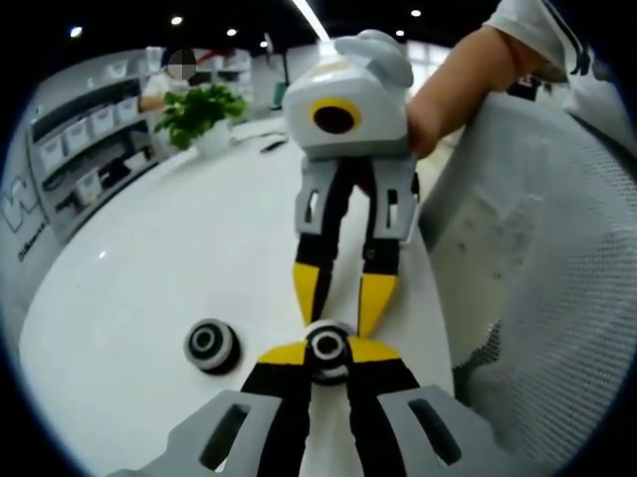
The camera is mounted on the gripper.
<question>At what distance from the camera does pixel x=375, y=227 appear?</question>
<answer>Around 0.129 m</answer>
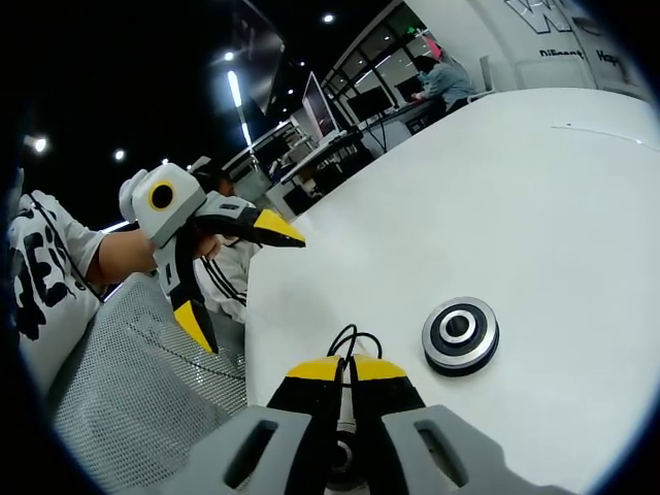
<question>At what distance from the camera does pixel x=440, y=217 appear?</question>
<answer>Around 0.206 m</answer>
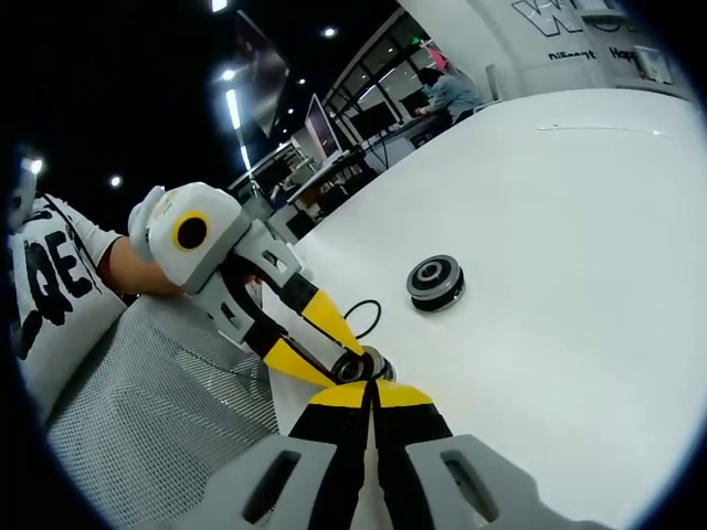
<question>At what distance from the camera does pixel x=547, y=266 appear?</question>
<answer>Around 0.119 m</answer>
